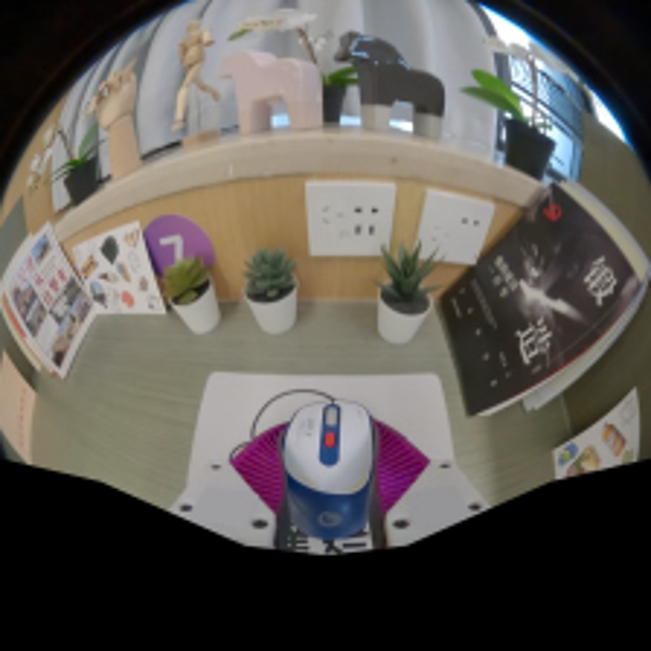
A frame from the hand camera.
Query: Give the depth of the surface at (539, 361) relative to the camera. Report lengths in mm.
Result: roughly 168 mm
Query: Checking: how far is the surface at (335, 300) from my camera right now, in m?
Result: roughly 0.342 m
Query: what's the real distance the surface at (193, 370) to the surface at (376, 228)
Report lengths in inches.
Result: roughly 10.4 in
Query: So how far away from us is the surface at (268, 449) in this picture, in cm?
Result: roughly 11.2 cm
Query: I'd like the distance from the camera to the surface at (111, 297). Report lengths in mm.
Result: roughly 314 mm
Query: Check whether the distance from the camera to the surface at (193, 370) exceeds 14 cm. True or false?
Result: true
